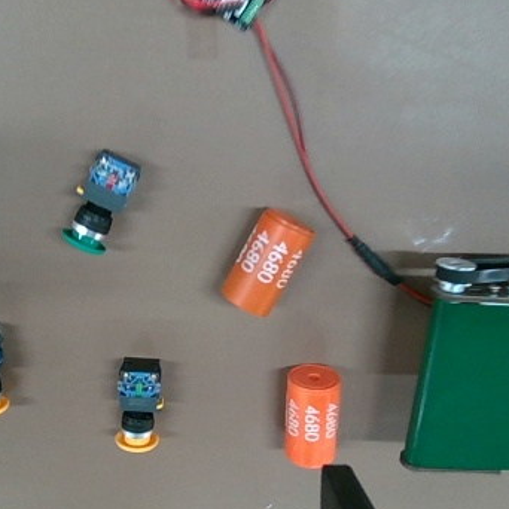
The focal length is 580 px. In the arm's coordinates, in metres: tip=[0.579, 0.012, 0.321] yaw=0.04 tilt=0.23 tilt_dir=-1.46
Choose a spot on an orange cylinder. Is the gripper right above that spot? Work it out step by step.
Orange cylinder: pixel (280, 240)
Where the gripper would land: (170, 211)
Error right in the image: about 0.084 m
Error up in the image: about -0.014 m
Image right, in the arm's axes = (cos(yaw), sin(yaw)) = (cos(0.04), sin(0.04)) = (0.999, 0.040)
Image up, in the arm's axes = (-sin(yaw), cos(yaw)) = (-0.040, 0.999)
Move = error right * image right + error up * image up = 0.084 * (0.999, 0.040) + (-0.014) * (-0.040, 0.999) = (0.084, -0.011) m
Target = tip + move = (0.579, 0.012) + (0.084, -0.011) = (0.663, 0.001) m
Length of the move = sqrt(0.084^2 + (-0.011)^2) = 0.085 m
Lined up (within 0.02 m)? 0.085 >= 0.02, so no
